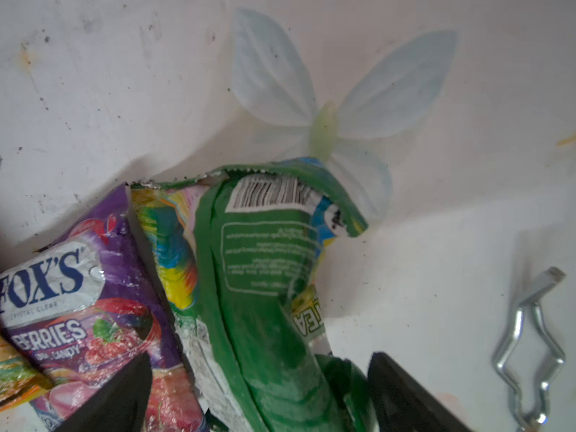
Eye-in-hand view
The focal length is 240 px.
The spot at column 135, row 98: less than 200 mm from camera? yes
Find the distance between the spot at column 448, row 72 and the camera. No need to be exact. 127 mm
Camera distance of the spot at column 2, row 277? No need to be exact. 121 mm
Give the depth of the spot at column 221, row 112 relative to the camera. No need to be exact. 125 mm
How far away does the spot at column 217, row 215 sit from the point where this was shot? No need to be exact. 82 mm
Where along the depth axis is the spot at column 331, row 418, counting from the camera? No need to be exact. 77 mm
